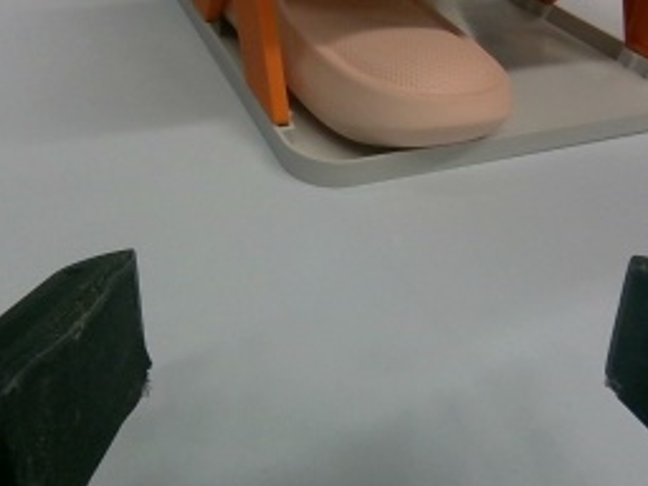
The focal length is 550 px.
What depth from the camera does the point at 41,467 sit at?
6.7 cm

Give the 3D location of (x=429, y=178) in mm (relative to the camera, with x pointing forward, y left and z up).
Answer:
(232, -44, 27)

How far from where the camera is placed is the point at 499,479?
0.14 meters

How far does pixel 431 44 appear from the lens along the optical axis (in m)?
0.24

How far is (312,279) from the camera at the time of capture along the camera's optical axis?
183 mm

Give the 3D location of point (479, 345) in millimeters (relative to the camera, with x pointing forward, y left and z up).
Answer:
(169, -48, -32)

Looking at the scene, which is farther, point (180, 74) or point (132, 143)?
point (180, 74)

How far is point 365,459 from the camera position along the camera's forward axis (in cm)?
13.8

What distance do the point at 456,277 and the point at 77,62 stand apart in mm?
215

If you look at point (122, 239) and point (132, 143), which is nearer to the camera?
point (122, 239)

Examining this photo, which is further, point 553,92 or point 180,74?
point 553,92

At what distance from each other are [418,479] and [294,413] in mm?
36

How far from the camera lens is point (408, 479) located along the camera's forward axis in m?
0.14

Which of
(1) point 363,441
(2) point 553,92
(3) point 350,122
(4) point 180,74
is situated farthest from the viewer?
(2) point 553,92

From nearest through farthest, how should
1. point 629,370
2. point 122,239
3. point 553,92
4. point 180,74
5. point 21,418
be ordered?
point 21,418 → point 629,370 → point 122,239 → point 180,74 → point 553,92

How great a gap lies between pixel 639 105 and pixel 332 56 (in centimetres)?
18.5

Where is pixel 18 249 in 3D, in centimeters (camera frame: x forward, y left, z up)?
(18.0, 10.0, -0.2)

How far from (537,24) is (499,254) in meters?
0.24

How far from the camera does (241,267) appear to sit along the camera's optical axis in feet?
0.60

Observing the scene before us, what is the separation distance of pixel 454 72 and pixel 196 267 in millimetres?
129

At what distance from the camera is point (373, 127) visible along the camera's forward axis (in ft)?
0.71

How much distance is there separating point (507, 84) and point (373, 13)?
0.07 meters

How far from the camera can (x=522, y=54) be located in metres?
0.33
